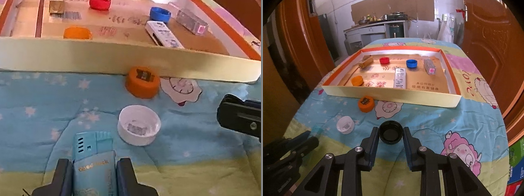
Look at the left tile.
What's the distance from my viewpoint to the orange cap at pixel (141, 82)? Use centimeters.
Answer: About 21cm from the camera.
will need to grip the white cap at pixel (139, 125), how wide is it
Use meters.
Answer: 0.03m
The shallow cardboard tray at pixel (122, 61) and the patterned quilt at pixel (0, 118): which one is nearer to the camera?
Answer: The patterned quilt, by the look of it.
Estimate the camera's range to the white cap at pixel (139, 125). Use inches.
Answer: It's roughly 7in from the lens.
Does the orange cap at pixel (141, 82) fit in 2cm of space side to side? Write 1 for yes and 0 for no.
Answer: 0
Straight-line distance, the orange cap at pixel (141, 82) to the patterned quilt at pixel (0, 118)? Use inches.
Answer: My estimate is 5in.
